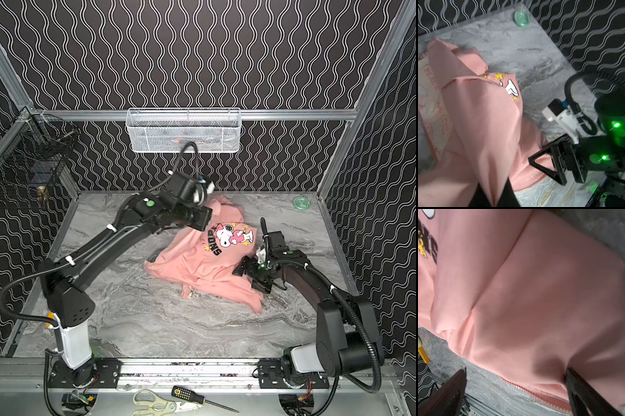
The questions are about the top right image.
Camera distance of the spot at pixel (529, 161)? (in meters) 0.279 m
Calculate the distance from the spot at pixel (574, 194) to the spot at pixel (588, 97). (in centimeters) 33.1 cm
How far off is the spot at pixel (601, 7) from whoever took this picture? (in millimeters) 449 mm
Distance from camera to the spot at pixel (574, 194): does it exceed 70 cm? No
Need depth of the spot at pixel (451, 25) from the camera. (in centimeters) 38.8 cm
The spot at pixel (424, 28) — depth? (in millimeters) 325 mm
